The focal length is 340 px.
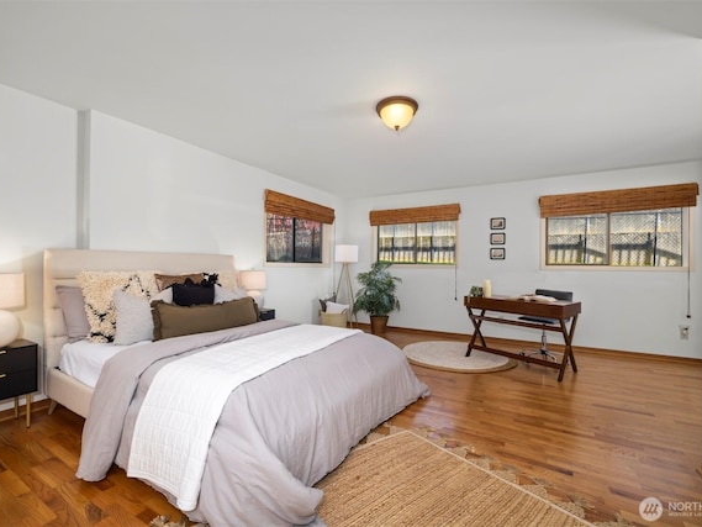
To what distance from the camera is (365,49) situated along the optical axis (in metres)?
2.03

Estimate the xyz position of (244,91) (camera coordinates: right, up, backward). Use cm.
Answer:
(-79, 129, -255)

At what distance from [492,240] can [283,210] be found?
3232mm

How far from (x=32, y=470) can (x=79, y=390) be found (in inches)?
18.8

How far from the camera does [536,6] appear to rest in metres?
1.66

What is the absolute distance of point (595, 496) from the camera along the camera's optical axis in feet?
5.55

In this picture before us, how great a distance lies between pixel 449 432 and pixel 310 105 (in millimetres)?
2698

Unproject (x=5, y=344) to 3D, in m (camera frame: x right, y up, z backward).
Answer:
(-2.37, -0.56, -2.37)

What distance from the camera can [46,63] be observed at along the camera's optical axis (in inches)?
89.5

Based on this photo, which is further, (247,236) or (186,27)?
(247,236)

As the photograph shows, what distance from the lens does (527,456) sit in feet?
6.74

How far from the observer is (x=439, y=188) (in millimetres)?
5540

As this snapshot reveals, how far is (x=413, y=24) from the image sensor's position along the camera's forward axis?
1797 mm

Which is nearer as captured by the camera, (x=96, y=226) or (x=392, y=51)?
(x=392, y=51)

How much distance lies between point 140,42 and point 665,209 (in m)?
5.69

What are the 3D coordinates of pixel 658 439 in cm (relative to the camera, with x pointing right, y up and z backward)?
(209, -120, -224)

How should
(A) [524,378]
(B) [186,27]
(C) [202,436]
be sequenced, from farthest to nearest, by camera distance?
(A) [524,378]
(B) [186,27]
(C) [202,436]

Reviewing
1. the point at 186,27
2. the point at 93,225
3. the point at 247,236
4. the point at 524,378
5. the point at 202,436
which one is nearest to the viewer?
the point at 202,436

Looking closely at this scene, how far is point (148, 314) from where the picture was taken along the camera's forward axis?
101 inches

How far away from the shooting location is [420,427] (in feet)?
7.92

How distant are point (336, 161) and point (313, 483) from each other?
3.45 meters

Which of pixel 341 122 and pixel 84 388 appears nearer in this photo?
pixel 84 388

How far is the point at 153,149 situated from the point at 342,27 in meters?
2.48
